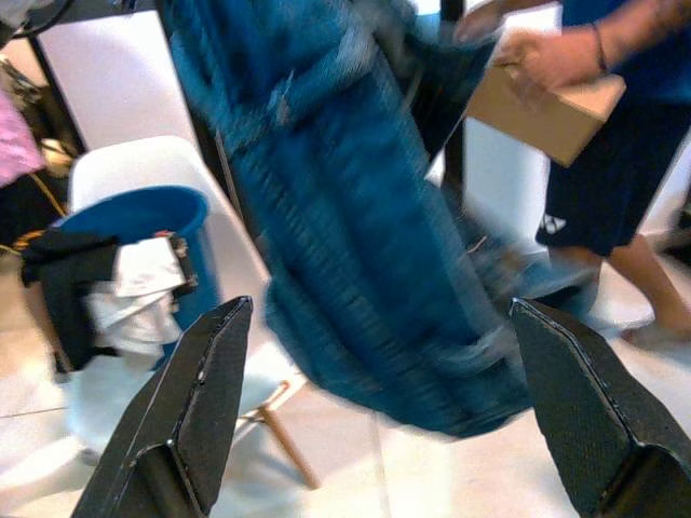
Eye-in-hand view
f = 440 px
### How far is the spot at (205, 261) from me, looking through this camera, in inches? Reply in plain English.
The estimated depth of the spot at (205, 261) from the camera is 33.1in.

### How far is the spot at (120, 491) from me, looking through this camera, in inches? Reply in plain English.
From where the picture was taken, the spot at (120, 491) is about 2.4in away.

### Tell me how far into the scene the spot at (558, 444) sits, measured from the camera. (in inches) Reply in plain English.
The spot at (558, 444) has a depth from the camera of 3.6in.

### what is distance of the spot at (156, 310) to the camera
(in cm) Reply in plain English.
The estimated depth of the spot at (156, 310) from the camera is 73.6cm.

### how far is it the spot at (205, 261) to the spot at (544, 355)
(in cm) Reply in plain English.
A straight line from the spot at (205, 261) to the spot at (544, 355) would be 80.8cm long.

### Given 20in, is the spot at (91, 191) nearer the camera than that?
no

